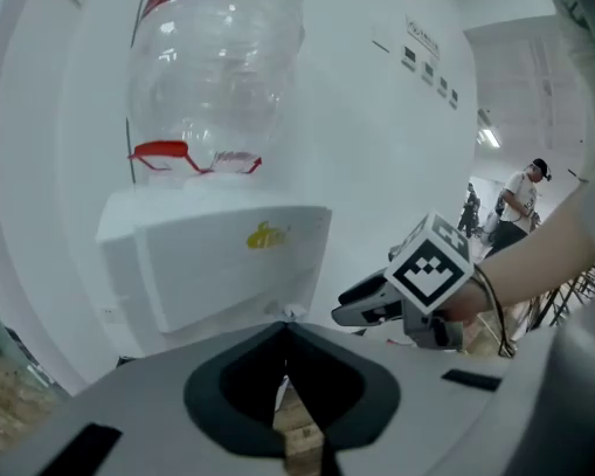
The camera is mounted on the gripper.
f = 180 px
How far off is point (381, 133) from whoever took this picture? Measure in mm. 550 mm
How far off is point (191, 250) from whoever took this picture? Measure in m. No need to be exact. 0.12 m
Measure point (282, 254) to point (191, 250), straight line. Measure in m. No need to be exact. 0.11 m
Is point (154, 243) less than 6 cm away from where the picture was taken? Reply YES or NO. NO
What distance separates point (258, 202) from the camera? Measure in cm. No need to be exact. 18 cm
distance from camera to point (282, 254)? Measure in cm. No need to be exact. 22 cm
